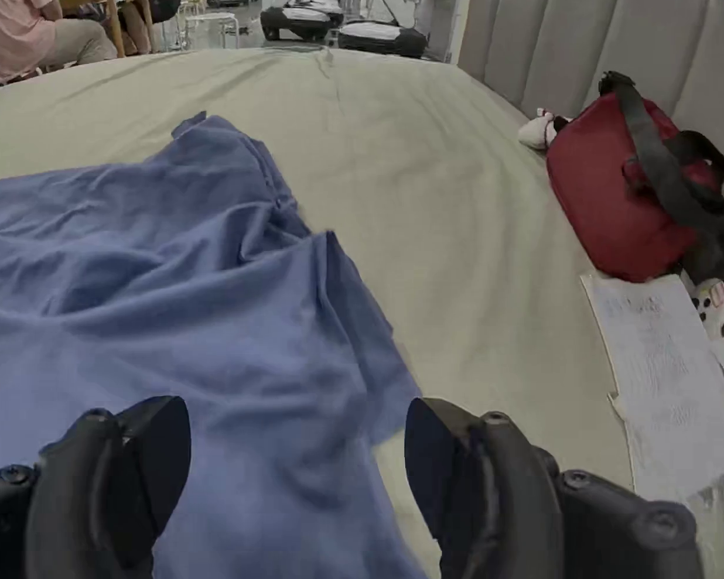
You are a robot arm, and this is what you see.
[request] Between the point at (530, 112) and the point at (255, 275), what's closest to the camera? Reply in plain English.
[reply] The point at (255, 275).
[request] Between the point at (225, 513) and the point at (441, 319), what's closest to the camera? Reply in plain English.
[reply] The point at (225, 513).
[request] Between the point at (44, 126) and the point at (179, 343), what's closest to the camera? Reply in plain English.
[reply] The point at (179, 343).
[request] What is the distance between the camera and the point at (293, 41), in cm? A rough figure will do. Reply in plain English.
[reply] Around 266 centimeters.
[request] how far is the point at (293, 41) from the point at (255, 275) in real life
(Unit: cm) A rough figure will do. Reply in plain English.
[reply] Around 353 centimeters.
